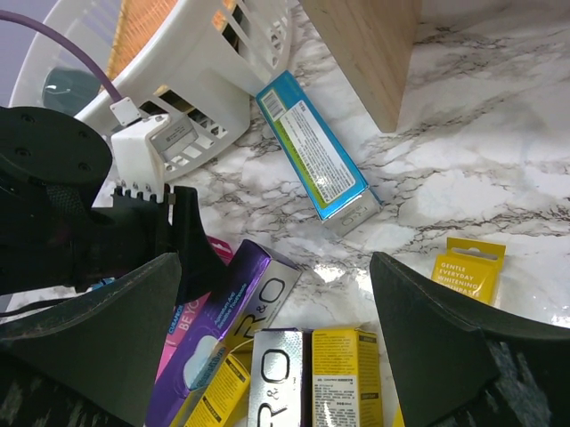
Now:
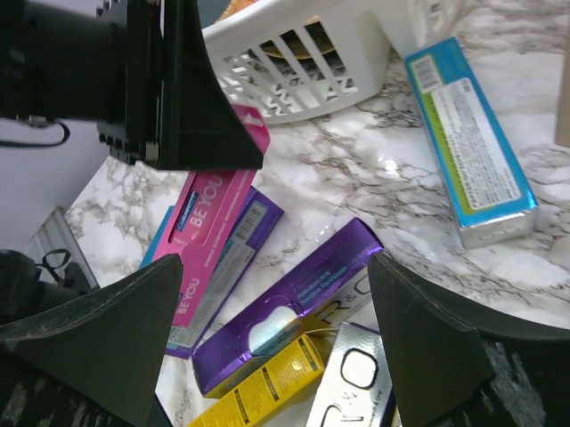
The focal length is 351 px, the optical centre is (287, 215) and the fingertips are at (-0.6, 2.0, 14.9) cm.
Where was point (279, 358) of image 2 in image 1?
[214, 383]
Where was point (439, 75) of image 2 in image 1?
[282, 103]
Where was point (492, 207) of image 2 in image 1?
[339, 197]
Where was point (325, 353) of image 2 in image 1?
[251, 364]
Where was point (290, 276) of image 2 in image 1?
[205, 306]
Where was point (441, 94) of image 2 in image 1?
[287, 118]
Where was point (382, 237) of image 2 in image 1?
[279, 249]
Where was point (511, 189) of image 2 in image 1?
[348, 179]
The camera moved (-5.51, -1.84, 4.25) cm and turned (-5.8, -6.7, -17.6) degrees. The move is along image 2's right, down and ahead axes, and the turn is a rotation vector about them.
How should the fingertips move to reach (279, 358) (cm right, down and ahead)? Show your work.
Match in image 1: (214, 383)
Lens distortion: small
Corrected for the turn = (214, 383) rotated by (5.8, 6.7, 17.6) degrees = (218, 317)
Disparity in x = 218 - 279 = -61 px
Pixels from centre = 218 - 287 = -69 px
Depth = (focal length * move right - pixels from centre * move ahead) / disparity = (351 * (-5.51) - (-69) * 4.25) / (-61) = (-1934.01 - (-293.25)) / (-61) = -1640.76 / (-61) = 26.9 cm
Right of the camera = (x - centre x) * depth / focal length = (279 - 287) * 26.9 / 351 = -0.6 cm
Down from the camera = (y - centre y) * depth / focal length = (358 - 215) * 26.9 / 351 = 11.0 cm
From the fingertips = (right, down, depth) - fingertips = (-0.6, 11.0, 26.9) - (-0.6, 2.0, 14.9) = (0.0, 9.0, 12.0) cm
Between the fingers? no
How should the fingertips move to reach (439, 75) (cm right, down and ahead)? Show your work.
Match in image 1: (282, 103)
Lens distortion: small
Corrected for the turn = (282, 103) rotated by (5.8, 6.7, 17.6) degrees = (365, 72)
Disparity in x = 365 - 439 = -74 px
Pixels from centre = 365 - 287 = 78 px
Depth = (focal length * move right - pixels from centre * move ahead) / disparity = (351 * (-5.51) - 78 * 4.25) / (-74) = (-1934.01 - 331.5) / (-74) = -2265.51 / (-74) = 30.6 cm
Right of the camera: about 13.4 cm
Down from the camera: about -12.3 cm
From the fingertips = (right, down, depth) - fingertips = (13.4, -12.3, 30.6) - (-0.6, 2.0, 14.9) = (14.0, -14.3, 15.7) cm
Between the fingers? no
